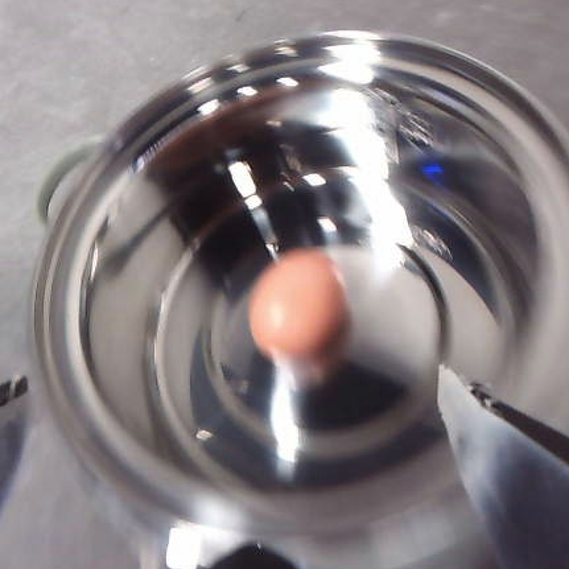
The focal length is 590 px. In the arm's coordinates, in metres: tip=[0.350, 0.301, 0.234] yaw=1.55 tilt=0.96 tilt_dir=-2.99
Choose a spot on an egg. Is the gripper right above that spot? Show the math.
Egg: pixel (299, 309)
Spot straight below the gripper: (305, 491)
Gap right in the picture ≈ -0.003 m
Gap up in the picture ≈ 0.090 m
Picture right, in the arm's axes = (cos(yaw), sin(yaw)) = (cos(1.55), sin(1.55)) = (0.021, 1.000)
Picture up, in the arm's axes = (-sin(yaw), cos(yaw)) = (-1.000, 0.021)
Move = gap right × picture right + gap up × picture up = -0.003 × (0.021, 1.000) + 0.090 × (-1.000, 0.021) = (-0.090, -0.001) m
Goal = tip + move = (0.350, 0.301) + (-0.090, -0.001) = (0.260, 0.300) m
Distance to move = √((-0.090)² + (-0.001)²) = 0.090 m
Lined up (within 0.02 m)? 0.090 ≥ 0.02, so no
